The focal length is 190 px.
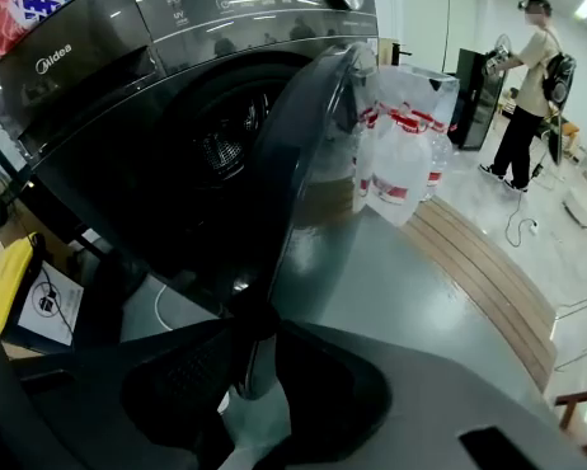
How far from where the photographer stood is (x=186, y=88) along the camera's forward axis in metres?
0.156

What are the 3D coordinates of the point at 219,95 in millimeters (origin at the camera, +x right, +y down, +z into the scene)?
(-89, -177, 194)

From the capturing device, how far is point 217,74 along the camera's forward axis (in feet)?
0.566

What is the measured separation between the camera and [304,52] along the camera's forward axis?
0.210 m

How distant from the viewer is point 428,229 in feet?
3.074

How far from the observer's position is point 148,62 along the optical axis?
0.119m

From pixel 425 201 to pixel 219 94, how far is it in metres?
1.217

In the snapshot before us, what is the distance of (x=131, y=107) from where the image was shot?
0.132m

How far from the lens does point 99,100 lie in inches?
4.31

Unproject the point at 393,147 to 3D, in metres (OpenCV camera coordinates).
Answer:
(0.426, -0.353, 0.729)

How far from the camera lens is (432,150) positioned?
70.5 centimetres
